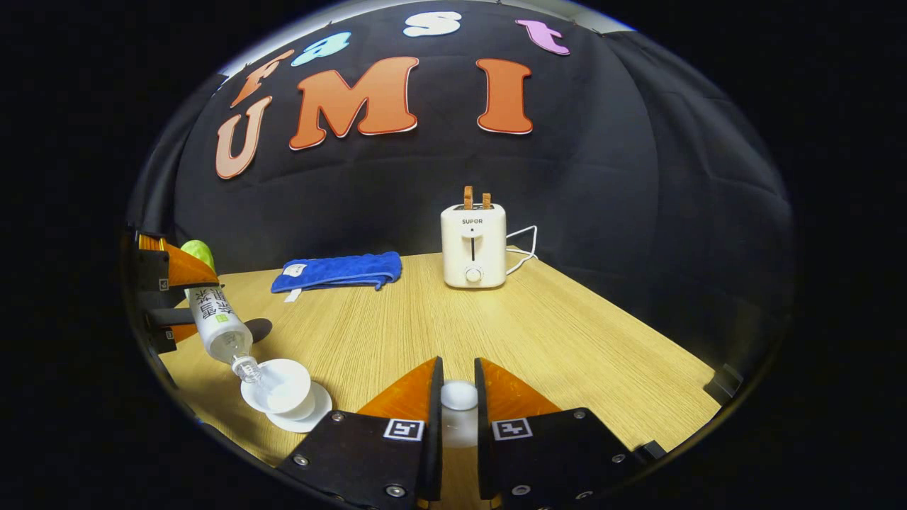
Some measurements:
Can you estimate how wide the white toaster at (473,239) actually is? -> approx. 13.0cm
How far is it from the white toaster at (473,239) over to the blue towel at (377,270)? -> approx. 26.0cm
